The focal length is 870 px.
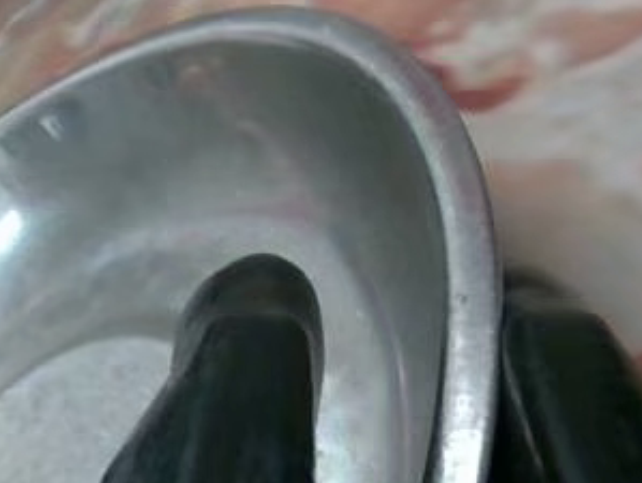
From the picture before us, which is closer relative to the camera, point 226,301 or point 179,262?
point 226,301

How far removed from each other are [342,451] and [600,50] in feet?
0.296

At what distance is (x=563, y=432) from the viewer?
0.066 m

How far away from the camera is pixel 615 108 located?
151mm

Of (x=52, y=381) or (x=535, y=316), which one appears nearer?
(x=535, y=316)

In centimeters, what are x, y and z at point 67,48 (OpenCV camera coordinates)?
(-9.3, -7.0, 31.8)

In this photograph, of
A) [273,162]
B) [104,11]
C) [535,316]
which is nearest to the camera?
[535,316]

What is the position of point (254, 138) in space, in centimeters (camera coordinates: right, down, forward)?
(-1.3, -1.9, 16.4)

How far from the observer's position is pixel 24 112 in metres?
0.188

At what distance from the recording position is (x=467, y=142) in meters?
0.113

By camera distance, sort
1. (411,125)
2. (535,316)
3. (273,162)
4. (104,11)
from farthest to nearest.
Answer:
1. (104,11)
2. (273,162)
3. (411,125)
4. (535,316)

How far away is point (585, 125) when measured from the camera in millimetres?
152

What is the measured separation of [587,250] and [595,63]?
45 millimetres

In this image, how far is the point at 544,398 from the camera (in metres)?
0.070

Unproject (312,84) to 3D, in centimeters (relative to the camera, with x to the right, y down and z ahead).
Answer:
(-0.1, -2.6, 14.6)

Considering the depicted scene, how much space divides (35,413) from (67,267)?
0.035 metres

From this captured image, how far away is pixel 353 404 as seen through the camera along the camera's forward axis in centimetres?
13.2

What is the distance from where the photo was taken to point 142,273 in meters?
0.183

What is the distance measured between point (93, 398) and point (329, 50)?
0.085 meters

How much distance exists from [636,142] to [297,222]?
2.38 inches

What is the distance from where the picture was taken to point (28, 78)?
12.62 inches

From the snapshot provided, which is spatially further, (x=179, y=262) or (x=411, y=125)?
(x=179, y=262)
